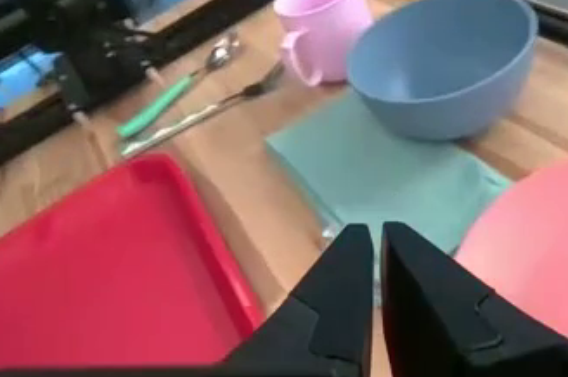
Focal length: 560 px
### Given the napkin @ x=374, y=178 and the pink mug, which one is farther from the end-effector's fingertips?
The pink mug

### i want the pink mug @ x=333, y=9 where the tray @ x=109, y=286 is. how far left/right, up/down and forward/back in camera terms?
Left: 18.7cm, then down: 24.0cm, then back: 4.0cm

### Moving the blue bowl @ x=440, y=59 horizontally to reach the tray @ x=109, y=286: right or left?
Left

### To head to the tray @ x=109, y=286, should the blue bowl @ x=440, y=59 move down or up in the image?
Down

